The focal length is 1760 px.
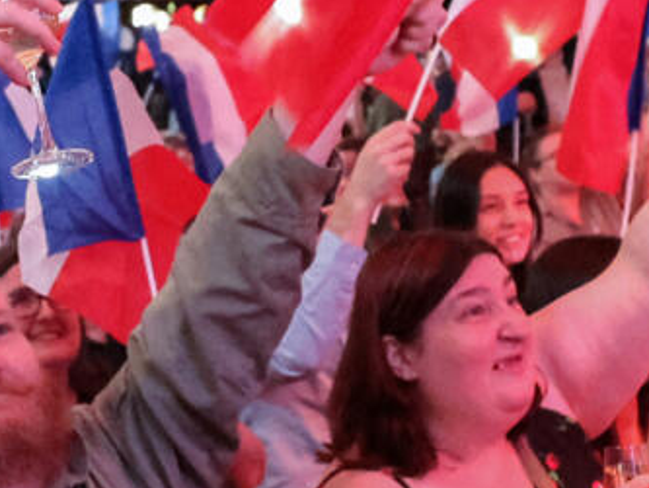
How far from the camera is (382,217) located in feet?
19.0

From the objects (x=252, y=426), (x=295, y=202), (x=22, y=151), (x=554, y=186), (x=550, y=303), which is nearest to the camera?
(x=295, y=202)

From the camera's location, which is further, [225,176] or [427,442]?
[427,442]

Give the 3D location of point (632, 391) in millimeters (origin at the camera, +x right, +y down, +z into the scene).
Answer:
(490, 236, 2862)

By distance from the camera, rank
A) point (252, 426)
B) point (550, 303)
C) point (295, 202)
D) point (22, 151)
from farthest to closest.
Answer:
point (22, 151) > point (252, 426) > point (550, 303) > point (295, 202)

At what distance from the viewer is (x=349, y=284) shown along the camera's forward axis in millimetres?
3401

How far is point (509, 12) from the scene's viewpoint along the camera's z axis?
4.54 m

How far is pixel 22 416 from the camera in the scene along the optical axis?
6.74 ft

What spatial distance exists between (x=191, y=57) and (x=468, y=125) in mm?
812

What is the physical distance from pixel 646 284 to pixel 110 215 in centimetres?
118

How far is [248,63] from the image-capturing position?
7.60 feet

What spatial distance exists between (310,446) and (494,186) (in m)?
1.01

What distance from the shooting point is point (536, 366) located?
2.80 m

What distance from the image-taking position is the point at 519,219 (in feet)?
14.5

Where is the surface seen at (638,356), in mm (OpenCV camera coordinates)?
(491, 177, 2813)

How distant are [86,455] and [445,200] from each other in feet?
8.08

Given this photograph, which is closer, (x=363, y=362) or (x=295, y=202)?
(x=295, y=202)

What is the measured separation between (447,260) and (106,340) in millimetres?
2231

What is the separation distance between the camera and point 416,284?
2.58 metres

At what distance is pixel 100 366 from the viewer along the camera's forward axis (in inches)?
154

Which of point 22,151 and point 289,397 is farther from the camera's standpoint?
point 22,151

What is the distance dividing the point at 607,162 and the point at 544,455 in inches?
82.1

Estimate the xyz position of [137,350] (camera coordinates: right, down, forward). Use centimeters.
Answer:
(-23, 13, 219)
